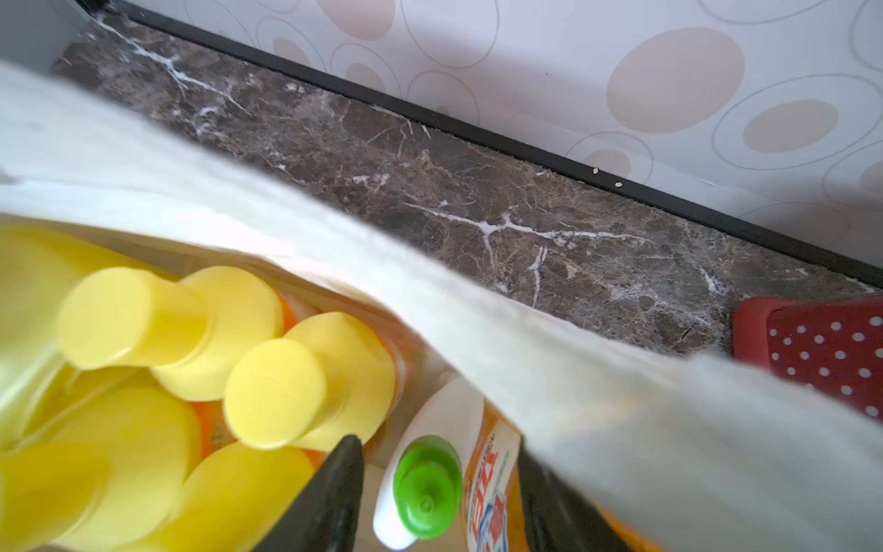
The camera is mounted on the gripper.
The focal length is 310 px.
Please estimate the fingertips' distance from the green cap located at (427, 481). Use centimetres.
3.2 centimetres from the fingertips.
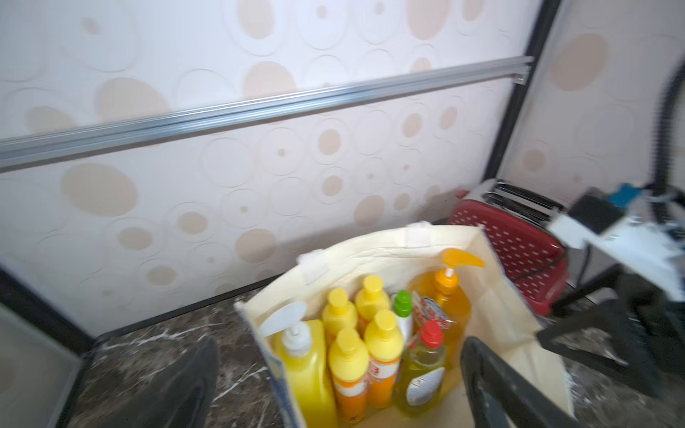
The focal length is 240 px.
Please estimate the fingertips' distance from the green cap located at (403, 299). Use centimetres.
31.1 centimetres from the fingertips.
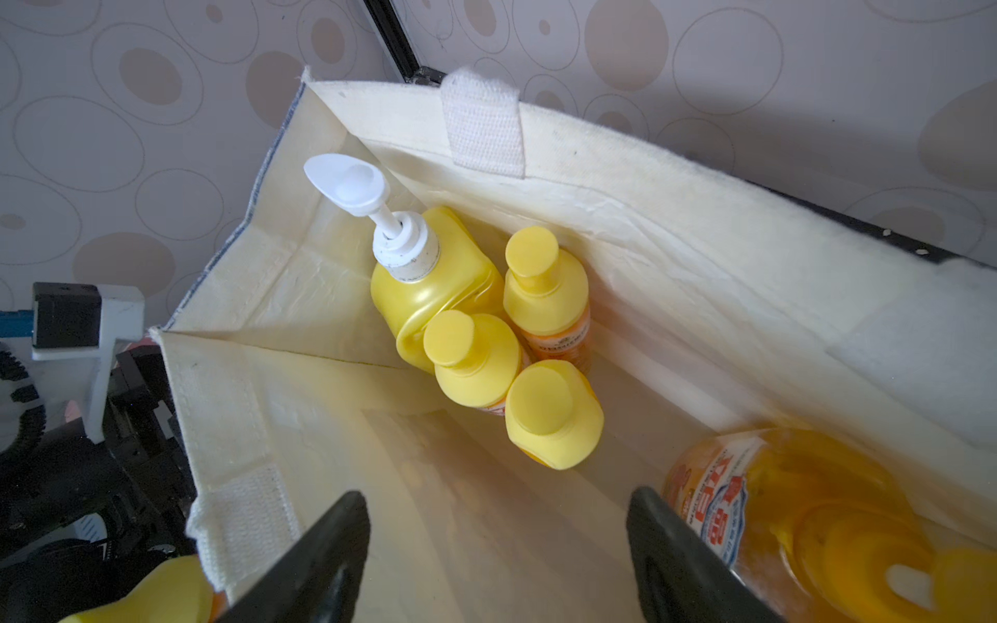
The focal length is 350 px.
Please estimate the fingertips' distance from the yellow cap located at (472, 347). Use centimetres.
8.4 centimetres from the fingertips.
